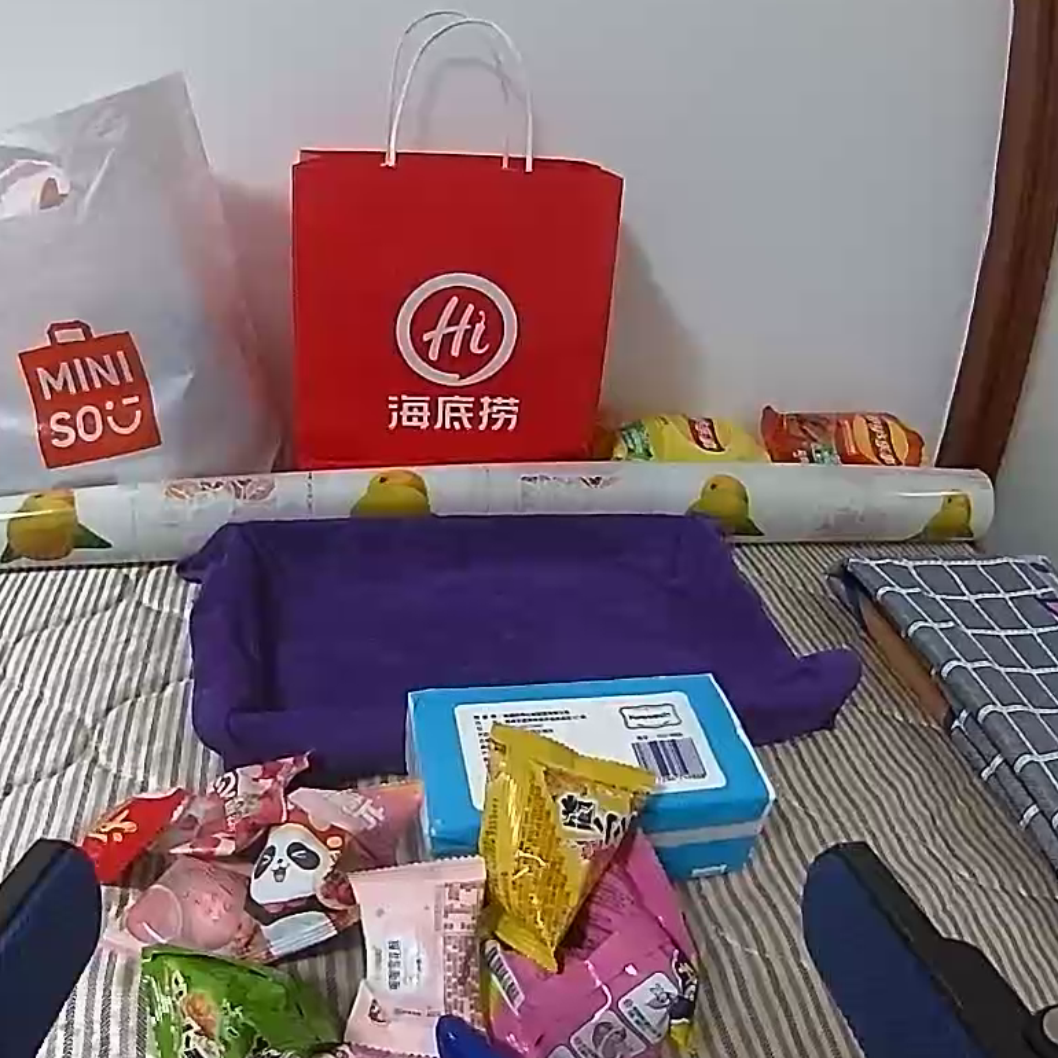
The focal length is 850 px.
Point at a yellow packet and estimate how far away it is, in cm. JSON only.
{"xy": [553, 849], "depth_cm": 29.7}
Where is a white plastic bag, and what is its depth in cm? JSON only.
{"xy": [58, 313], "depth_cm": 48.7}
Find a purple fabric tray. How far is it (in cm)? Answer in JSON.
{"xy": [470, 616], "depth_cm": 54.3}
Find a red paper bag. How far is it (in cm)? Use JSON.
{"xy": [456, 313], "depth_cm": 56.0}
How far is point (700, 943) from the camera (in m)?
0.347
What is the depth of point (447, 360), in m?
0.582
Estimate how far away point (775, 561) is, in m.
0.639
